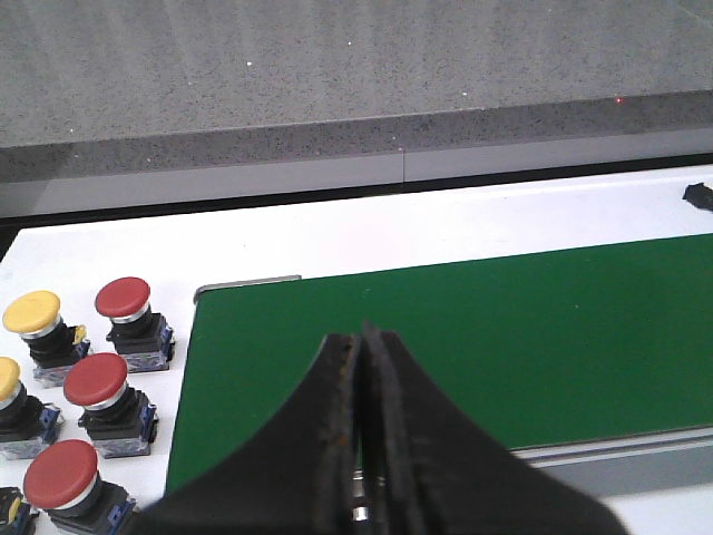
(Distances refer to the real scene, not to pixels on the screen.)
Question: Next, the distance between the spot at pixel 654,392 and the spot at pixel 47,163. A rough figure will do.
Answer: 55 centimeters

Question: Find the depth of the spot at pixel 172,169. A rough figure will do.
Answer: 56 centimeters

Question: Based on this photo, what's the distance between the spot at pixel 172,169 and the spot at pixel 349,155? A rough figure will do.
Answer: 18 centimeters

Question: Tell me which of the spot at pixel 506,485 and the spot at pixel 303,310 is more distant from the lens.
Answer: The spot at pixel 303,310

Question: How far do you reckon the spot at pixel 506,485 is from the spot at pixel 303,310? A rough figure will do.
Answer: 33 centimeters

